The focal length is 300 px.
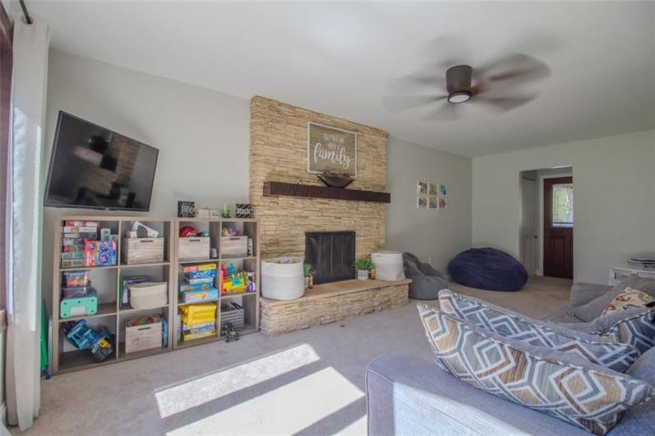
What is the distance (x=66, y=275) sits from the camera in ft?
7.45

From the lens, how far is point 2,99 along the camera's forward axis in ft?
5.52

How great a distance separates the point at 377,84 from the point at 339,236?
1936 millimetres

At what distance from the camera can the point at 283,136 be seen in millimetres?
3553

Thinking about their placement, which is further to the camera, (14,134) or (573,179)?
(573,179)

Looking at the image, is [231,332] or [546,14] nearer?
[546,14]

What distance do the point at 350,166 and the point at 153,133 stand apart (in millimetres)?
2391

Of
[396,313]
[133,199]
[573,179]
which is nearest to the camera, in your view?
[133,199]

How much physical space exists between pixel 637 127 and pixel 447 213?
2.87m

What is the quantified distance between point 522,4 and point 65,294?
12.2 ft

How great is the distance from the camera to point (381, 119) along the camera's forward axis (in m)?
4.08

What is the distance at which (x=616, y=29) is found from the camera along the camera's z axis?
2100mm

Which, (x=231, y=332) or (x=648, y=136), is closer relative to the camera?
(x=231, y=332)

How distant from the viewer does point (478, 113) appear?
3.80 m

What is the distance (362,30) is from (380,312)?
2.98 meters

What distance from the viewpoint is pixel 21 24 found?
1.64 meters

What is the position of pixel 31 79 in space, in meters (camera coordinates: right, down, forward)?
(-1.63, -0.76, 1.66)

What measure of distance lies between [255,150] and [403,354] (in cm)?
279

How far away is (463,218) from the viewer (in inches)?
246

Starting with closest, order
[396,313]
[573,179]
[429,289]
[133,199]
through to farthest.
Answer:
1. [133,199]
2. [396,313]
3. [429,289]
4. [573,179]

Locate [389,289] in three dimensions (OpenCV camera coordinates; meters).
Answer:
(0.79, 0.92, 3.88)

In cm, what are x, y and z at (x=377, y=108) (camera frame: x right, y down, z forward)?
(61, -132, 364)

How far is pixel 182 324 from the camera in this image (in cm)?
276
